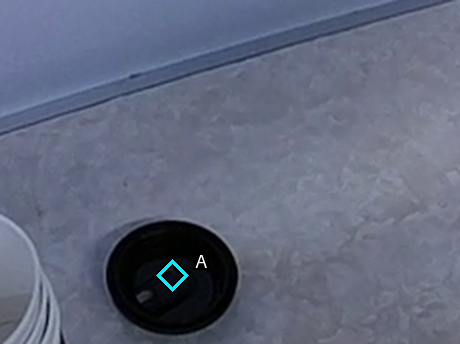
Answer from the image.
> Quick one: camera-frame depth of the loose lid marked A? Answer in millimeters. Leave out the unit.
470
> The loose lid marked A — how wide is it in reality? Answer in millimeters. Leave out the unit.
92
